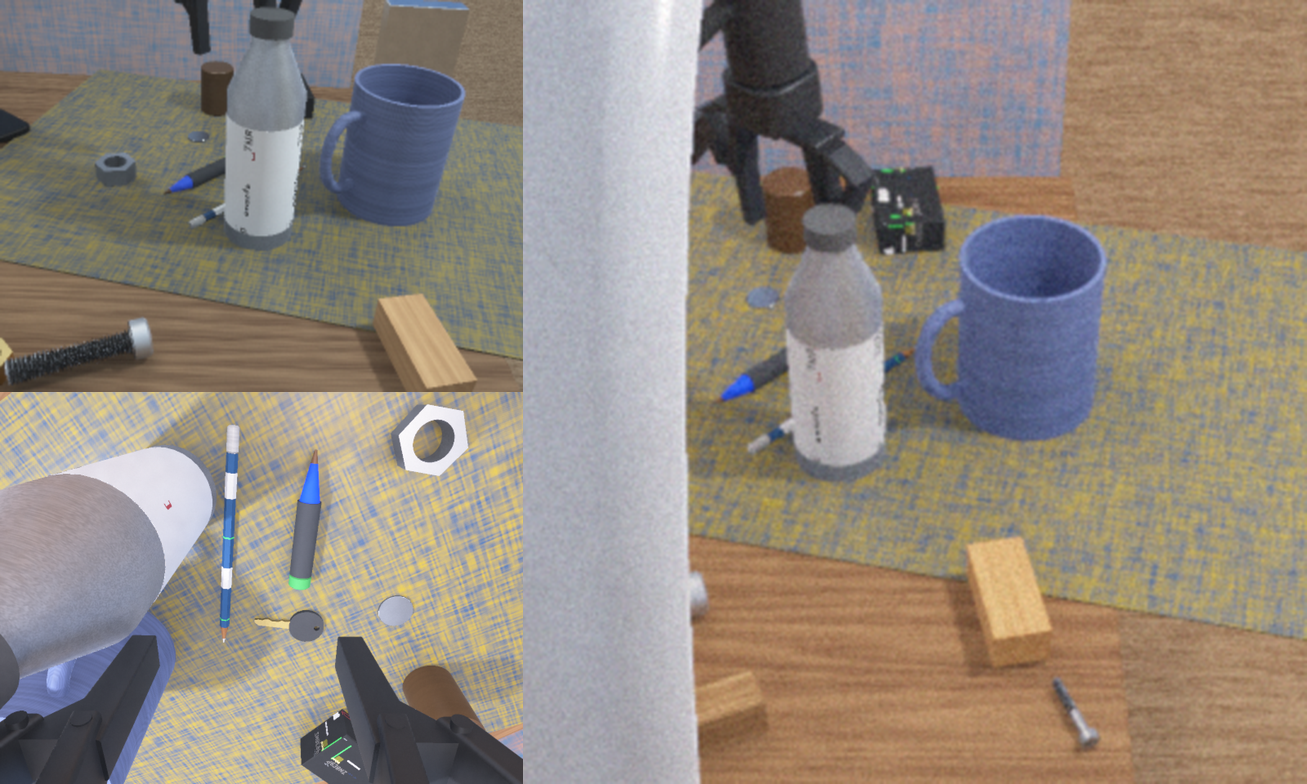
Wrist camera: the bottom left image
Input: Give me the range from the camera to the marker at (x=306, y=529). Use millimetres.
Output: 217 mm
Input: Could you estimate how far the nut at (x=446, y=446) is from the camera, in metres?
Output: 0.197 m
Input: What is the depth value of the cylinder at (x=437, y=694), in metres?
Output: 0.245 m
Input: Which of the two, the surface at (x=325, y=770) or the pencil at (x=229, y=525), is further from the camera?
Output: The surface at (x=325, y=770)
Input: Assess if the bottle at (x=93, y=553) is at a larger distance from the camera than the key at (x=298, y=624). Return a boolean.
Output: False
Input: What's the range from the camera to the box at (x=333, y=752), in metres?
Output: 0.280 m
